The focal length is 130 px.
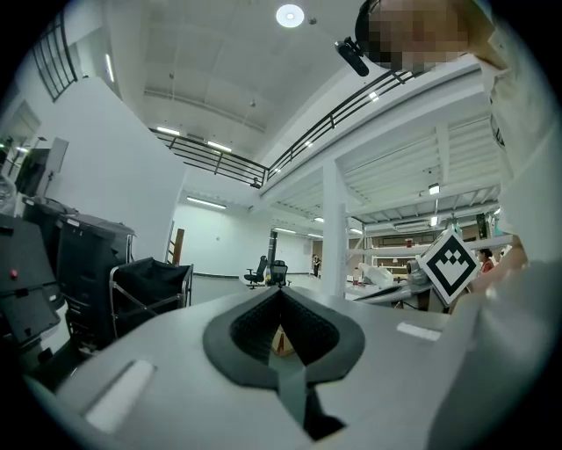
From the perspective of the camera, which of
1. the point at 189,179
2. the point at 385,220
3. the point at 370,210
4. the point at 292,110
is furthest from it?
the point at 292,110

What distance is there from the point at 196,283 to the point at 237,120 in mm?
5756

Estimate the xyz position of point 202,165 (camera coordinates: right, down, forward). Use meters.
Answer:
(-2.140, -1.554, 3.131)

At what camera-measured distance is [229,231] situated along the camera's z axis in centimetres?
426.5

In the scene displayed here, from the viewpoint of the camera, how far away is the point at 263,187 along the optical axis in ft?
11.204

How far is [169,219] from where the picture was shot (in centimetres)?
132.5

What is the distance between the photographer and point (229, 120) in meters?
4.311

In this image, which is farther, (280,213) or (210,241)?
(280,213)

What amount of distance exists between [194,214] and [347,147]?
4.275 meters

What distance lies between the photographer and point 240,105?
12.355ft

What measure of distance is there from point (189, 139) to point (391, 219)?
4.678 metres

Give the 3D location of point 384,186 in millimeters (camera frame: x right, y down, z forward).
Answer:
(2171, -768, 2359)

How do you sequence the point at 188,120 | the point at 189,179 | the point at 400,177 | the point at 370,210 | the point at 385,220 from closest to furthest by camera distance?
the point at 370,210 → the point at 385,220 → the point at 400,177 → the point at 189,179 → the point at 188,120

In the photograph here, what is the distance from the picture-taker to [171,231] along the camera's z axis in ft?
4.800

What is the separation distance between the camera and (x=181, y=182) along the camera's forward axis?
145.0cm

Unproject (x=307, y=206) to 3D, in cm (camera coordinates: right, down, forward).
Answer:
(84.2, -51.6, 420.2)

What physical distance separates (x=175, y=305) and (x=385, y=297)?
101.6 centimetres

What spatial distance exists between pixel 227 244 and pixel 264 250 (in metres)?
1.373

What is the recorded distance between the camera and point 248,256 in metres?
4.503

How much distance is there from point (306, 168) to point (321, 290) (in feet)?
6.159

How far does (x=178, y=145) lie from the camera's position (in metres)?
2.730

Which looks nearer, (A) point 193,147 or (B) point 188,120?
(A) point 193,147
